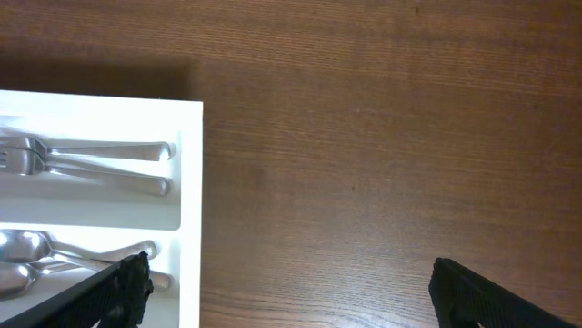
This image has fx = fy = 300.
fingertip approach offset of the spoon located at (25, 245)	0.164 m.
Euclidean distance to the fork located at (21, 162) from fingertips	0.338 m.
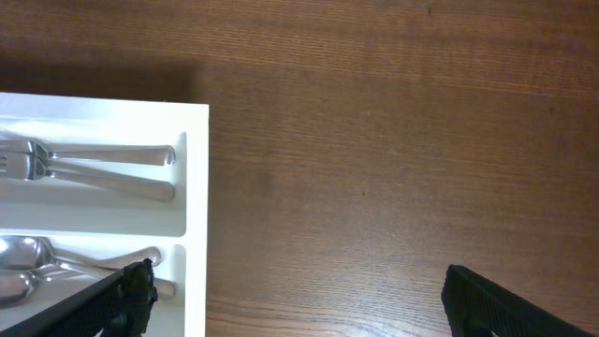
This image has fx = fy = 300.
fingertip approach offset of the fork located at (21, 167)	0.196 m.
